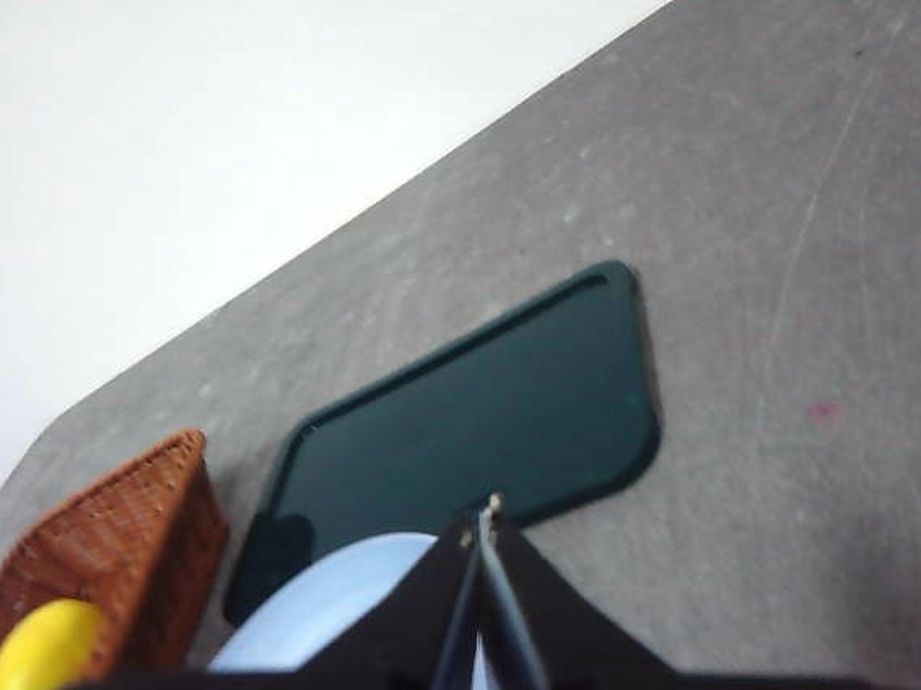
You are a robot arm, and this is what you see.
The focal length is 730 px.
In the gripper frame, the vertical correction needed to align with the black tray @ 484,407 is 3in down.
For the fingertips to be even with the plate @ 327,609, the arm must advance 7in.
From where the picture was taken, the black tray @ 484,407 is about 16in away.
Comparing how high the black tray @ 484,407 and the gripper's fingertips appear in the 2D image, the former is higher.
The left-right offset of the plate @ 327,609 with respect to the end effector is 3in left.
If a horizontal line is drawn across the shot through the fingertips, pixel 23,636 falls below it.
